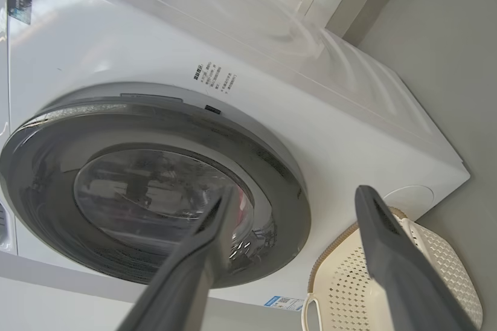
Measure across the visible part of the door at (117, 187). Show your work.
Physical span ≈ 44.8 cm
Opposite edges: (1, 181), (306, 198)
Apparent span = √((306 − 1)² + (198 − 181)²) = 305 px
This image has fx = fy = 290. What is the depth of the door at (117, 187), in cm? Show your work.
Distance = focal length × physical span ÷ apparent span = 290 × 44.8 ÷ 305 = 42.6 cm
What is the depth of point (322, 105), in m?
0.41
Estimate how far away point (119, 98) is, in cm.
34.3
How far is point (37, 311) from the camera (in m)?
1.41
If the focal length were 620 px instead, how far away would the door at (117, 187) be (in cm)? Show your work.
Distance = focal length × physical span ÷ apparent span = 620 × 44.8 ÷ 305 = 91.1 cm
